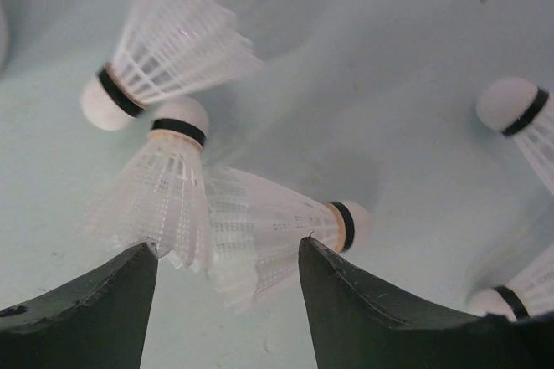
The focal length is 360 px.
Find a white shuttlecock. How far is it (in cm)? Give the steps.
Position in the image: (183, 52)
Endpoints: (91, 79), (235, 18)
Apparent size = √((235 - 91)² + (79 - 18)²) = 156 px
Real size ≈ 6.9 cm
Depth = focal length × real size / apparent size = 360 × 6.9 / 156 = 15.9 cm
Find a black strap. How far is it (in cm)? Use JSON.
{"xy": [523, 121], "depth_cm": 17.8}
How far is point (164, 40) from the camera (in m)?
0.145
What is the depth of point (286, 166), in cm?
19.1
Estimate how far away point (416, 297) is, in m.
0.085
